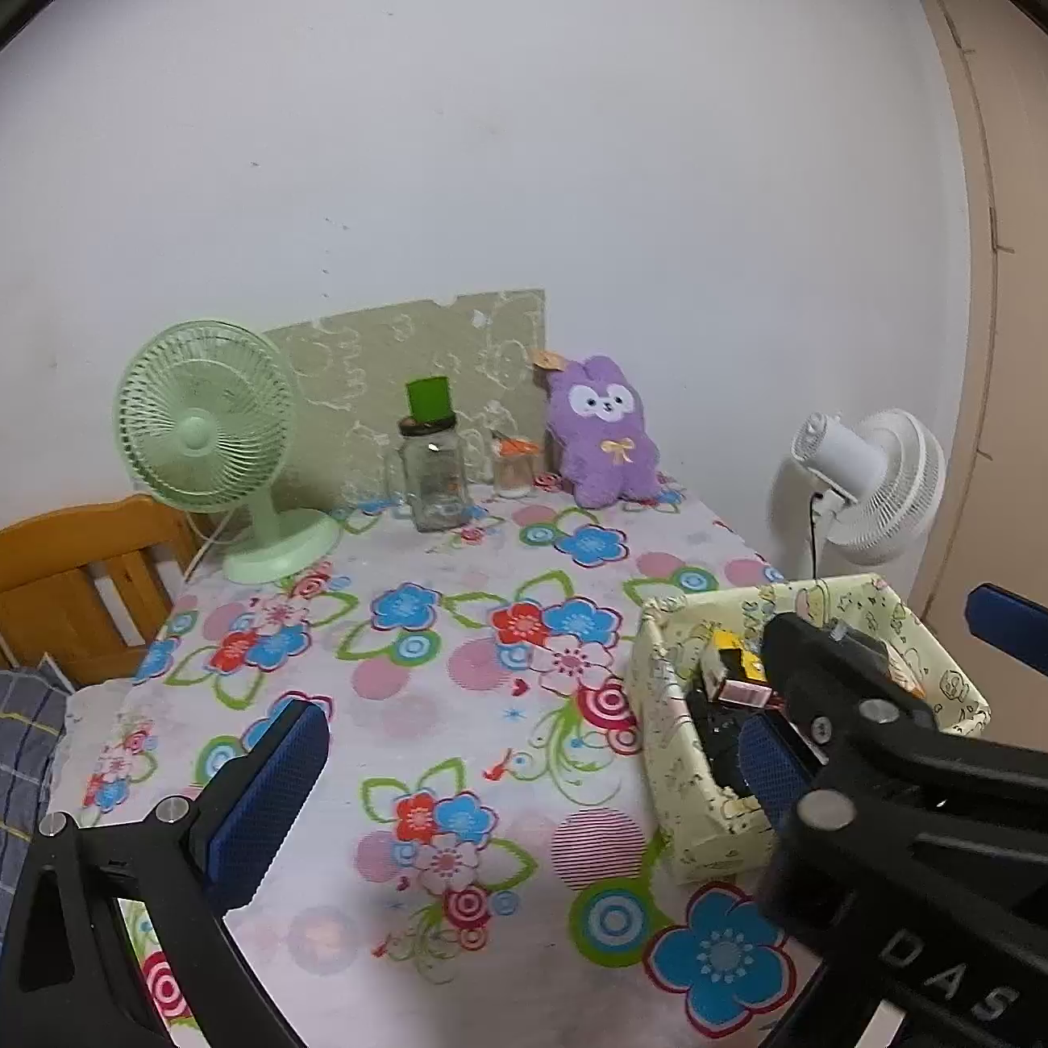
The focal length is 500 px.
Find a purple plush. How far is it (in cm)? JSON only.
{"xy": [595, 409], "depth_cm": 63.5}
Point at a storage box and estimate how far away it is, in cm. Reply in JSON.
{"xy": [720, 834], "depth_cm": 18.6}
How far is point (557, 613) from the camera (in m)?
0.47
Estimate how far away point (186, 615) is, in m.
0.50
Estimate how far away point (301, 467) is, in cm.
67.9
